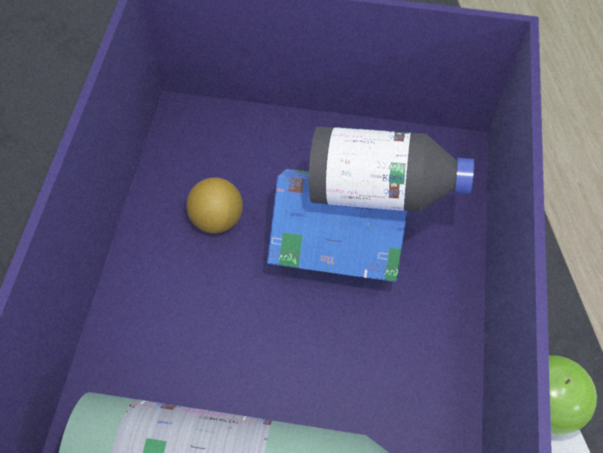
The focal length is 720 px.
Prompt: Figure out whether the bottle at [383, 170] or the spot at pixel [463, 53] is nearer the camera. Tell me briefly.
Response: The bottle at [383, 170] is nearer.

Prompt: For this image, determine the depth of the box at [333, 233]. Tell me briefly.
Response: Estimated at 26.3 inches.

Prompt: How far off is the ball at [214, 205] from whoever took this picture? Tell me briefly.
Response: Close to 27.9 inches.

